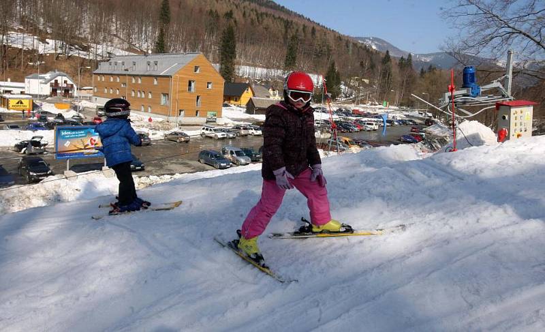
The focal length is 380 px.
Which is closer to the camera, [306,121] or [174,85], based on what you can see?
[306,121]

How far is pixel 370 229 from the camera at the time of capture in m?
4.57

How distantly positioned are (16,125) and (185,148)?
19.3m

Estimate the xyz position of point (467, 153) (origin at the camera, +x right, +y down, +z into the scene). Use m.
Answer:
(3.73, -0.23, 7.30)

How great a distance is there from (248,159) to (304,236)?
81.7 feet

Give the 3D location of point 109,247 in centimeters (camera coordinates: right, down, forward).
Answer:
(-187, 94, 439)

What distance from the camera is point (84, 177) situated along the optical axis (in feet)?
49.4

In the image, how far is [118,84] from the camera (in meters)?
62.0

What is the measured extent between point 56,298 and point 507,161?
6.91 m

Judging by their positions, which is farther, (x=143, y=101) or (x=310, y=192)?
(x=143, y=101)

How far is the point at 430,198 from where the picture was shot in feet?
17.9

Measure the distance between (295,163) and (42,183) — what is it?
11702mm

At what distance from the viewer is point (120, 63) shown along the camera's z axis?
61.8 m

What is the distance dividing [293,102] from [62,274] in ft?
9.62

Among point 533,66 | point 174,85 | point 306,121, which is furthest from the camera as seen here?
point 174,85

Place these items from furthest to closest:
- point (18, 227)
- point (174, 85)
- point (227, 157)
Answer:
point (174, 85) > point (227, 157) > point (18, 227)

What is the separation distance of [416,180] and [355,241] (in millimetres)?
2465

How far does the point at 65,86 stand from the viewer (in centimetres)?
7269

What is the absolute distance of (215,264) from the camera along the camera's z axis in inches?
158

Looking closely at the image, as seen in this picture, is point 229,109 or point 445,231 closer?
point 445,231

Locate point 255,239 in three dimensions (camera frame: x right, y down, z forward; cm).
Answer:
(-18, 78, 407)

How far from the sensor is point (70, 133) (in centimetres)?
2172

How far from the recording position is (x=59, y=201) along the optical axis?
38.7 ft
